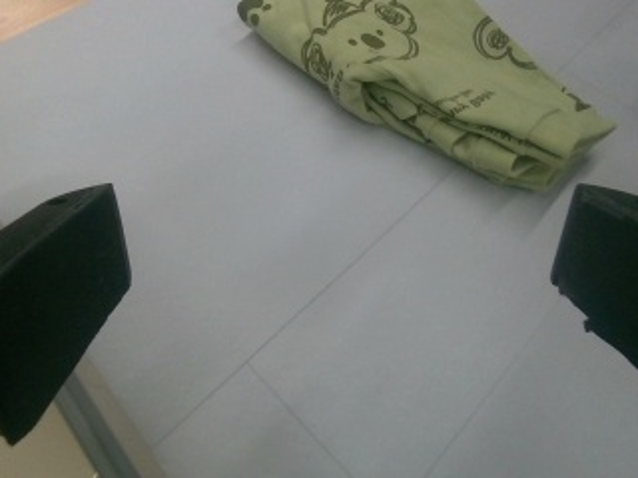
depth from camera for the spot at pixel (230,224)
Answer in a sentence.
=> It's 245 mm away.
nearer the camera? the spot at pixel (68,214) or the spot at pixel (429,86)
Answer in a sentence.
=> That's the spot at pixel (68,214).
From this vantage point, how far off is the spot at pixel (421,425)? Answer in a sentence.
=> Its depth is about 199 mm.
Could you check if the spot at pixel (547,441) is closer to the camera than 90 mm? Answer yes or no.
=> No
